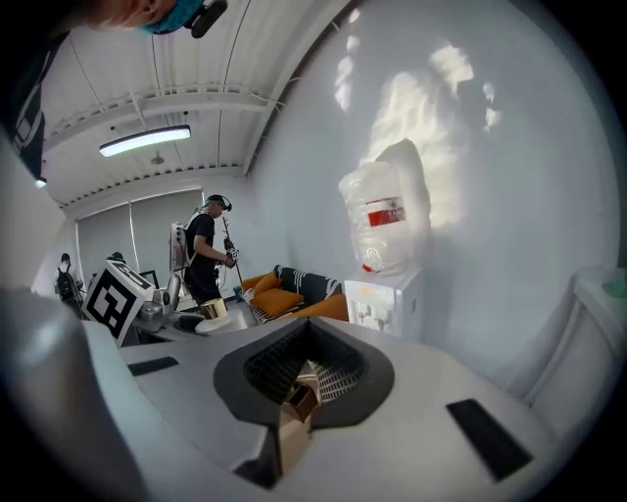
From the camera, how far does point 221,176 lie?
285.5cm

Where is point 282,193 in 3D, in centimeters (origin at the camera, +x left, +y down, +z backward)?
(38.6, -68.2, -185.6)

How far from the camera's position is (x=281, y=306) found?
1391 mm

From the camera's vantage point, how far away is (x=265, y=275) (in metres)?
2.37

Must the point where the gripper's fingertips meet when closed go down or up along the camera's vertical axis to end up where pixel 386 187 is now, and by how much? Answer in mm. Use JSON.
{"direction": "up", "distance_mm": 284}

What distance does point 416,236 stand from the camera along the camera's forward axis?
0.65 m

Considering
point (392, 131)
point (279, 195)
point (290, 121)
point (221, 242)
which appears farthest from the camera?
point (221, 242)

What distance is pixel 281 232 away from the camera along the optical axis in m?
2.12

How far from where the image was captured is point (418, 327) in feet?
2.01

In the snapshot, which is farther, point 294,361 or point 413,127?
point 413,127

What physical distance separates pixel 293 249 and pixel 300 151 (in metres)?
1.15

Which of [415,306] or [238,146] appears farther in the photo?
[238,146]

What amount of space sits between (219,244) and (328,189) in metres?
2.68

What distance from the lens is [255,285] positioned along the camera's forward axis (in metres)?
2.27

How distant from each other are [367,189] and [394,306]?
472 millimetres

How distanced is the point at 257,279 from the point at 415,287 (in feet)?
7.58

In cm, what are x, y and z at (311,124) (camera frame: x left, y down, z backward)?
(1.0, -111.2, -112.8)

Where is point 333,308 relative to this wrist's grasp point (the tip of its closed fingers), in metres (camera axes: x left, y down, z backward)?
(-0.181, 0.455, -1.032)

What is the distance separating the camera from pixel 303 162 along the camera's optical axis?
1.36 metres

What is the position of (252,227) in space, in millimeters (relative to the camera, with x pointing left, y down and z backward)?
(1325, -394, -3131)

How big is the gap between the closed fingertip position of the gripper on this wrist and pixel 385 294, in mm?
535

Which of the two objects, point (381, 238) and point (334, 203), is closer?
point (381, 238)

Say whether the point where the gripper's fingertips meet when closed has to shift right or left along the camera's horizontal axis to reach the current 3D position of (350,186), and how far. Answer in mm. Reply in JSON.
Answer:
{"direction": "right", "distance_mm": 172}

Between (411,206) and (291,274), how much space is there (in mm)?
1668

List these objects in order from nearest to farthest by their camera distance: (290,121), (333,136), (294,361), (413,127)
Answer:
1. (294,361)
2. (413,127)
3. (333,136)
4. (290,121)

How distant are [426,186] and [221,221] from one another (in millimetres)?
3350

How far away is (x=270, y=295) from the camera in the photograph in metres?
1.71
